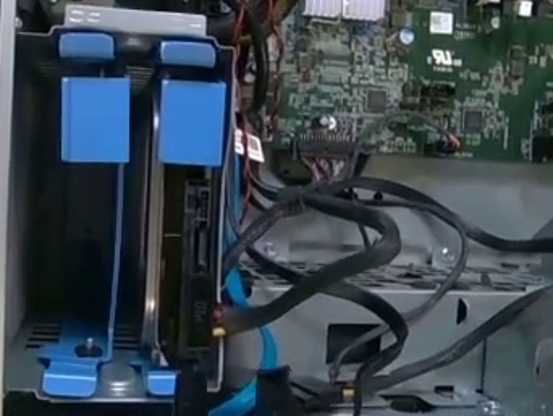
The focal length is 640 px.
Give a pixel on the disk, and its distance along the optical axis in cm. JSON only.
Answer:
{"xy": [189, 232], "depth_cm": 20.6}

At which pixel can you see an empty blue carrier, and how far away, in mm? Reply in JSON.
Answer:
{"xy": [96, 120], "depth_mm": 191}

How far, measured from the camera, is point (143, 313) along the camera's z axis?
0.683ft

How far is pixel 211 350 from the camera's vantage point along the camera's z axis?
0.207 meters

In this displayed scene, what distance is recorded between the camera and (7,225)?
17.5 centimetres

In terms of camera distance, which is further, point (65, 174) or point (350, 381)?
point (65, 174)

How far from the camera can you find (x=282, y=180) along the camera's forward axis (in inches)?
13.99

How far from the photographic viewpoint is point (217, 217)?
0.686 ft

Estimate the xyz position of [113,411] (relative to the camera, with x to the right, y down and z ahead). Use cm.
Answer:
(-5.1, 6.4, 19.5)

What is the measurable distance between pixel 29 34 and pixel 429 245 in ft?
0.895

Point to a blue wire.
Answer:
[269,348]

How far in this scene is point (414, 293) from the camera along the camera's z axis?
11.38 inches

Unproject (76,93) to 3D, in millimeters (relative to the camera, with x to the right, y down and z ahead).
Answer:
(-61, -35, 188)

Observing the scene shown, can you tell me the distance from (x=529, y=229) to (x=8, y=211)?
325mm

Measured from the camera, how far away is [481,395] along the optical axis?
11.43 inches

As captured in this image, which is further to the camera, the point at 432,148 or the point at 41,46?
the point at 432,148

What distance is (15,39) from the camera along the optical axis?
179mm

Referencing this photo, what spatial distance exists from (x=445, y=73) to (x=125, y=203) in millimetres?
221

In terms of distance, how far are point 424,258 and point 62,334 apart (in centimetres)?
22.3
